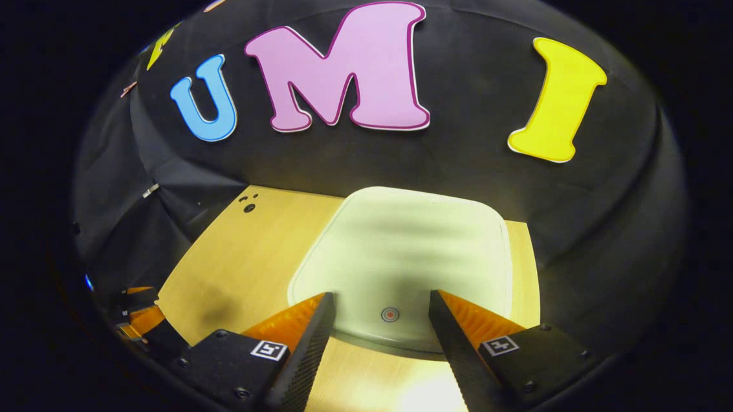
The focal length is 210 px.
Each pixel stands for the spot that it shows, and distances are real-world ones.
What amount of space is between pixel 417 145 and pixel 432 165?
0.207ft

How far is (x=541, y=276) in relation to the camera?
51.5cm

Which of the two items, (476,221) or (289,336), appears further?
(476,221)

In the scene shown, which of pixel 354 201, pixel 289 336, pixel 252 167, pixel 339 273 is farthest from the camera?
pixel 252 167

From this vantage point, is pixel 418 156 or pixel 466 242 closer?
pixel 466 242

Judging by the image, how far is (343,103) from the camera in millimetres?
344

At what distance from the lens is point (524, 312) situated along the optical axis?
309mm

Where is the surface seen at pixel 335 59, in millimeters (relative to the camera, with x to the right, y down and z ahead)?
(-57, -281, 269)

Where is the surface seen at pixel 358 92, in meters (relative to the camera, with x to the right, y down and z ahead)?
(-0.016, -0.226, 0.317)

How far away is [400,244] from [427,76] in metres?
0.287

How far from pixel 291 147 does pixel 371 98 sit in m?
0.265

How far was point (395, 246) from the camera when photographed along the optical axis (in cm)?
19.9

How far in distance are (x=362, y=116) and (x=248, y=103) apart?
0.963 feet

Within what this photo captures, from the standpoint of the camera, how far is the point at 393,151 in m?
0.423

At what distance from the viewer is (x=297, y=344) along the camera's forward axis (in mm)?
76

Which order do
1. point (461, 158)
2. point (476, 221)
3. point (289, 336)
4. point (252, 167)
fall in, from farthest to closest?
point (252, 167), point (461, 158), point (476, 221), point (289, 336)

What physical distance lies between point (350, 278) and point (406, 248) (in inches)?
2.47

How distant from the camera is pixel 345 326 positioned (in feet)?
0.451

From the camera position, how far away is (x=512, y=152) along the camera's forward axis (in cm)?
31.6

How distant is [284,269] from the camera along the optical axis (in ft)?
1.578

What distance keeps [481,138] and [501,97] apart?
0.100 meters

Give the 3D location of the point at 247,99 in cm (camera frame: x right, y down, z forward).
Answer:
(-28.5, -28.7, 37.4)

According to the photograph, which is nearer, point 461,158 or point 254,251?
point 461,158
